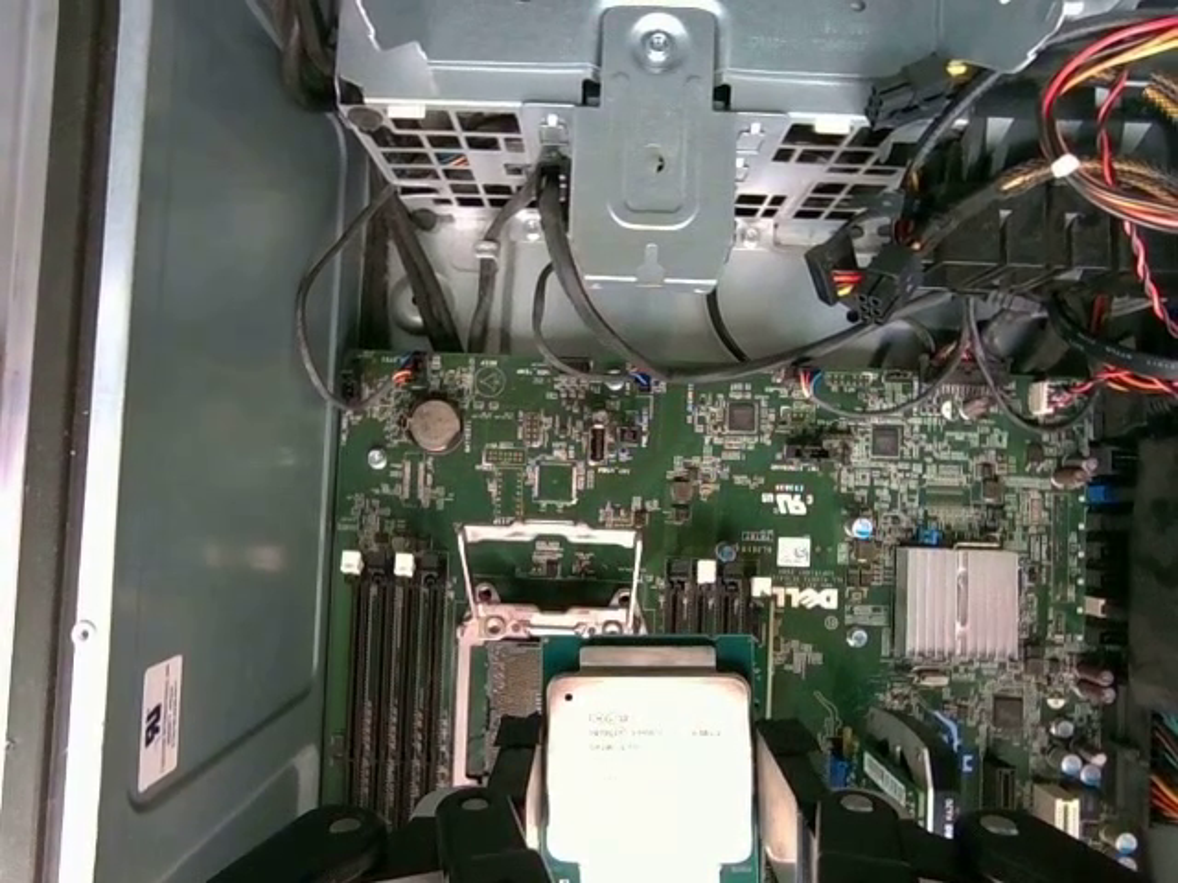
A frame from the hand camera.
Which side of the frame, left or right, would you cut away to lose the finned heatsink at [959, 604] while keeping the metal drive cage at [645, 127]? right
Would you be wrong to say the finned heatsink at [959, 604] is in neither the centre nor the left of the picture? no
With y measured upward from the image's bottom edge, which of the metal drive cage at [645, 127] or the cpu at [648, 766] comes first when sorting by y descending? the metal drive cage
